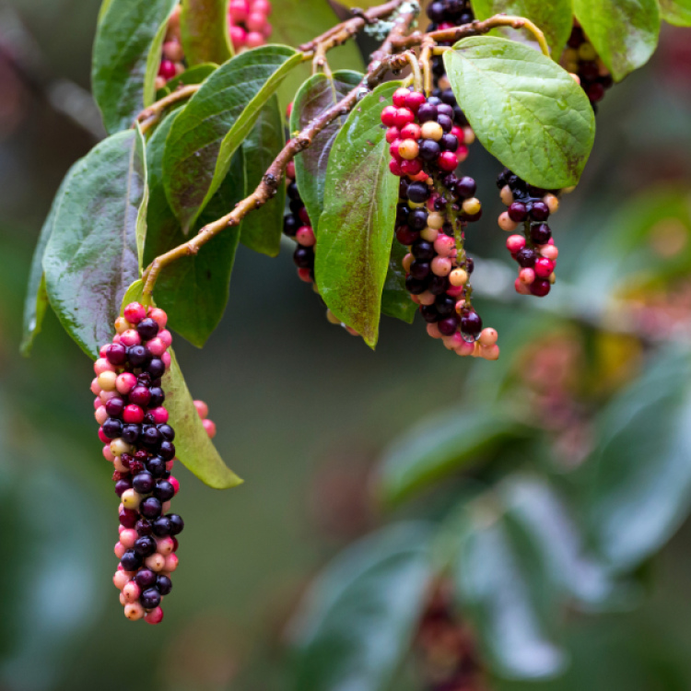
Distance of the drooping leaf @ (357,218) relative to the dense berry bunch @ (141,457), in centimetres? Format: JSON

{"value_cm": 11}

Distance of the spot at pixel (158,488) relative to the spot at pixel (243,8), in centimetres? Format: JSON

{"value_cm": 23}

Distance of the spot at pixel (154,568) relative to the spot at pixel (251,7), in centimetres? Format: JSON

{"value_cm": 25}

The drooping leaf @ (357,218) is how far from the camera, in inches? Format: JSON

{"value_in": 15}

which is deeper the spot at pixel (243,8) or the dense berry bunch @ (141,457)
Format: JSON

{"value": "spot at pixel (243,8)"}

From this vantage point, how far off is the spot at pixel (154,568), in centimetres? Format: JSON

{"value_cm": 35}

